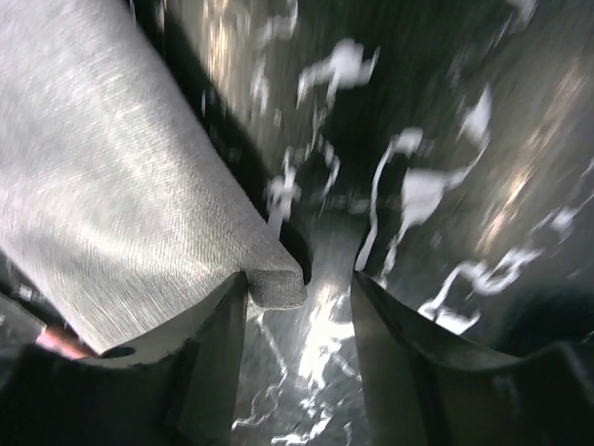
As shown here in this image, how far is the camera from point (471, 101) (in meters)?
0.108

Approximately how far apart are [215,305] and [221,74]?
70 mm

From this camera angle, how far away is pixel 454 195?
124mm

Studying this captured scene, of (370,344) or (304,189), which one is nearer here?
(370,344)

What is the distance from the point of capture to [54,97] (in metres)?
0.125

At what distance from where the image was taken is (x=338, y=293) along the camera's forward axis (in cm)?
15.7

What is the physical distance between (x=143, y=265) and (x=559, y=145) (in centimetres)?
14.8

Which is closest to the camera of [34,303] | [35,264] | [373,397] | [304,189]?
[373,397]

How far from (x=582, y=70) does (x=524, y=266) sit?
0.214 feet

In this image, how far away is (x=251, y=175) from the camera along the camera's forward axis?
0.444ft

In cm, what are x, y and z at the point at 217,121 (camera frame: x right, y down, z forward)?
(-2.6, -3.3, 12.7)

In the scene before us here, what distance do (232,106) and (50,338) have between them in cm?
17.2

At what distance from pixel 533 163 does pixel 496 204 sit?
1.6cm

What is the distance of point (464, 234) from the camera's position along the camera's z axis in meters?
0.131

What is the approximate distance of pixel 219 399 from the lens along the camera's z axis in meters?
0.098

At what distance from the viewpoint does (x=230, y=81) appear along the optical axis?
0.391ft

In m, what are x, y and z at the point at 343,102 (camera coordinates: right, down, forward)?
(0.014, -0.036, 0.116)

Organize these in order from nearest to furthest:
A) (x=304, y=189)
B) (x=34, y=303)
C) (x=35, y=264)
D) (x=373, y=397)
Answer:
(x=373, y=397) → (x=304, y=189) → (x=35, y=264) → (x=34, y=303)

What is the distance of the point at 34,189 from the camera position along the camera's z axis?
0.476 feet

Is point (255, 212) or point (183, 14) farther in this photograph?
point (255, 212)

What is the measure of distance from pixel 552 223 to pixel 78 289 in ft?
0.597

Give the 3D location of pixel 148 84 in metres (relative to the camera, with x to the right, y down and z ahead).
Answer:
(-0.045, -0.042, 0.117)

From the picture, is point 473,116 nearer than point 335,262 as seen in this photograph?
Yes
